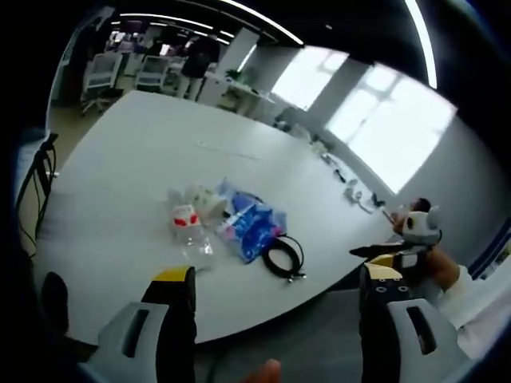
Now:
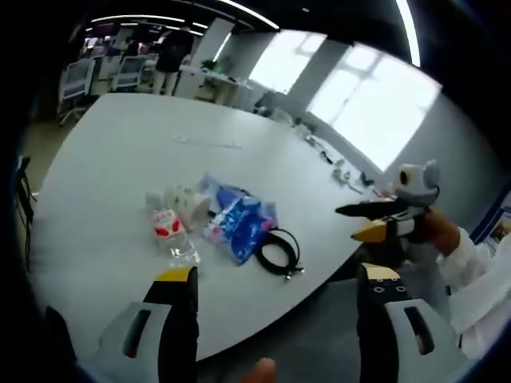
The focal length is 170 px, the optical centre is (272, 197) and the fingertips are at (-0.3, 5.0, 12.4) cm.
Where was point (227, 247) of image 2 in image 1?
[237, 246]
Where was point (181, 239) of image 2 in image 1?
[197, 232]
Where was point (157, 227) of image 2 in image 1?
[176, 218]
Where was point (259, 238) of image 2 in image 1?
[267, 242]
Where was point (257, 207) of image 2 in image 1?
[269, 213]
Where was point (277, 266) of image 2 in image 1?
[281, 269]
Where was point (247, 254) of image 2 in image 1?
[254, 254]
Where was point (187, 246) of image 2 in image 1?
[202, 239]
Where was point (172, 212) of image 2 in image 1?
[191, 207]
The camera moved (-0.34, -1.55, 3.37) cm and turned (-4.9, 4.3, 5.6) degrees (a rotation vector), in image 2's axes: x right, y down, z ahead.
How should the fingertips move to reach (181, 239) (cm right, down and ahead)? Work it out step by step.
Same point in image 1: (197, 232)
Lens distortion: too large to triangulate
Depth ≈ 23.6 cm
Right of the camera ≈ -14.3 cm
Down from the camera ≈ 6.8 cm
Offset = (right, down, depth) - fingertips = (-14.3, 6.8, 23.6) - (-0.3, 5.0, 12.4) = (-14.0, 1.8, 11.2) cm
Is that point where the fingertips would close? no
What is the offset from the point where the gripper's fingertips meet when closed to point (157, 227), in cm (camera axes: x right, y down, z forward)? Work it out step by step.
Same point in image 1: (176, 218)
Lens distortion: too large to triangulate
Depth ≈ 22.3 cm
Right of the camera ≈ -18.3 cm
Down from the camera ≈ 4.9 cm
Offset = (right, down, depth) - fingertips = (-18.3, 4.9, 22.3) - (-0.3, 5.0, 12.4) = (-18.0, -0.1, 9.9) cm
Is that point where the fingertips would close? no
